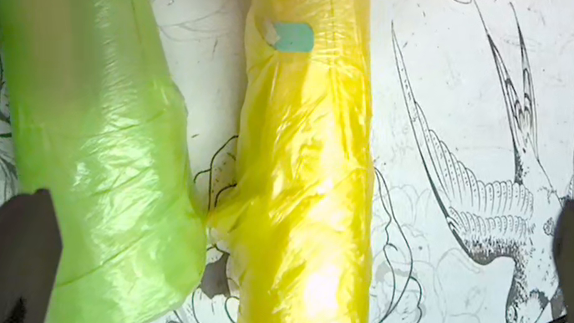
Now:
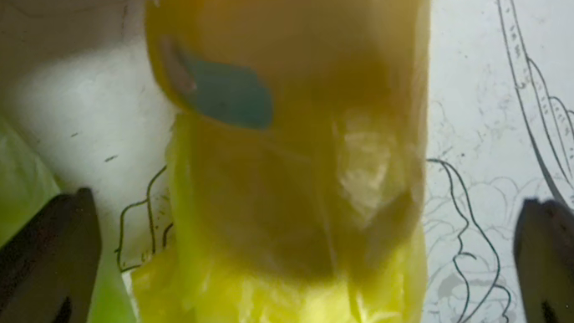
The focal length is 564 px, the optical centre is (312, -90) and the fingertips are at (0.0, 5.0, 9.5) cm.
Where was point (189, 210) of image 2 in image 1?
[270, 103]
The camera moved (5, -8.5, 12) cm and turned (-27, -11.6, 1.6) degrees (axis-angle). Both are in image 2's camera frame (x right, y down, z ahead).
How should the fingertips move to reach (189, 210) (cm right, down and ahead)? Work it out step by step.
In image 1: (270, 103)
Lens distortion: small
With the camera's turn undone = (270, 103) rotated by (27, 11.6, -1.6) degrees = (388, -171)
Disparity in y = -171 − 210 = -381 px
Pixels from centre = -171 − (-90) = -81 px
Depth = (focal length × move down − pixels from centre × move ahead) ÷ disparity = (564 × (-8.5) − (-81) × 12) ÷ (-381) = (-4794 − (-972)) ÷ (-381) = -3822 ÷ (-381) = 10.0 cm
Right of the camera ≈ -2.2 cm
Down from the camera ≈ 5.0 cm
From the fingertips = (right, down, depth) − fingertips = (-2.2, 5.0, 10.0) − (0.0, 5.0, 9.5) = (-2.2, 0.0, 0.5) cm
Between the fingers? maybe
